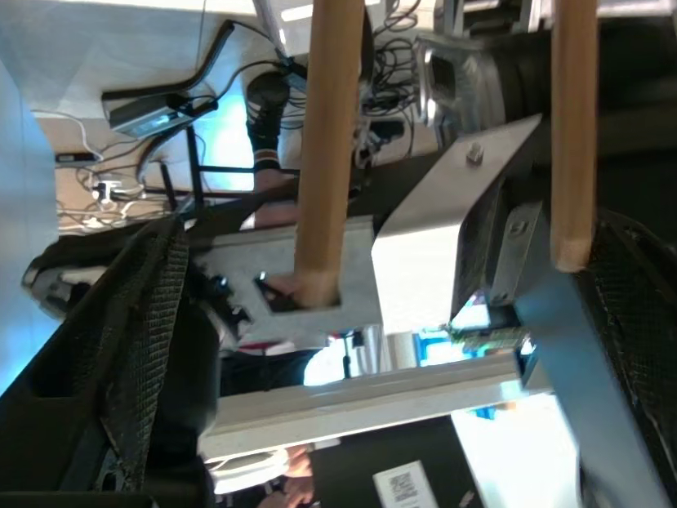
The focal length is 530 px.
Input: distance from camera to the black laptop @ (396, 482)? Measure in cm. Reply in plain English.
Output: Looks like 99.6 cm.
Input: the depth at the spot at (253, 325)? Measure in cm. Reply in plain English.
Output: Roughly 39.8 cm from the viewpoint.
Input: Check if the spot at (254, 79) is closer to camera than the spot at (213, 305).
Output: no
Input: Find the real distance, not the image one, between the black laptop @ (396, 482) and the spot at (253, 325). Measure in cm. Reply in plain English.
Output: 73.1 cm or so.
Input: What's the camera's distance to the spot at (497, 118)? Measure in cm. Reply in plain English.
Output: 36.0 cm or so.
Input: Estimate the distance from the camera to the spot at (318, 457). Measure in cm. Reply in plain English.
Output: Estimated at 102.1 cm.
